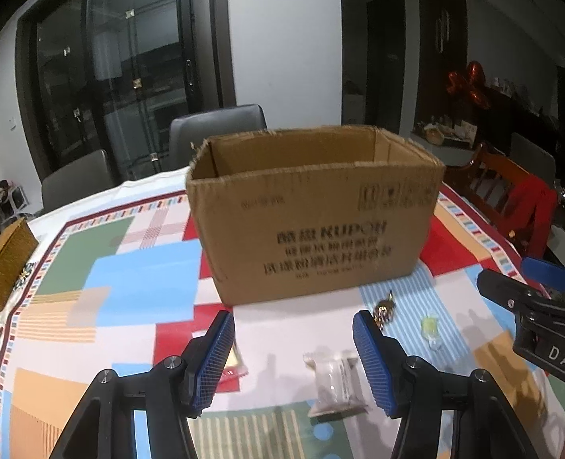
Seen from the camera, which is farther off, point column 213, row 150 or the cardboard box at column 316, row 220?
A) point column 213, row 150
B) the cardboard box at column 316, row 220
A
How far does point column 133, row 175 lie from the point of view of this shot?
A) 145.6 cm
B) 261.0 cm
A
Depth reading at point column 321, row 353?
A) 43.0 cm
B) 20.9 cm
B
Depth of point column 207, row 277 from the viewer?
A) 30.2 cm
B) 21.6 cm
A
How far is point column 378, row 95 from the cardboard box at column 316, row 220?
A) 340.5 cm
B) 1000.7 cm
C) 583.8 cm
A
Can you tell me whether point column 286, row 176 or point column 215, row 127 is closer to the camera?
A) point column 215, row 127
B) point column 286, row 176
B
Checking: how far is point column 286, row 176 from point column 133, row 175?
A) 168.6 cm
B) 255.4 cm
A
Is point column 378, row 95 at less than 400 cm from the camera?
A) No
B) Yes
B
